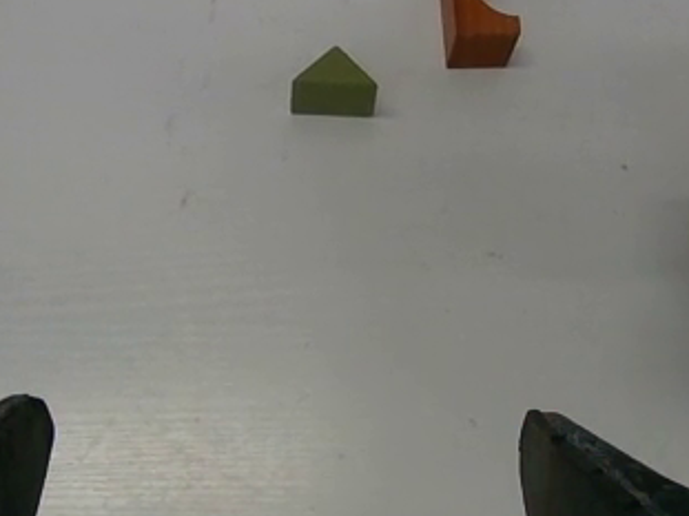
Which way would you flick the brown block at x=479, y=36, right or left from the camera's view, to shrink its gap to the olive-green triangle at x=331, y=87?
left
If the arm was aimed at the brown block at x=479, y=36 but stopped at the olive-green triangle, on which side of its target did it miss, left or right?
left
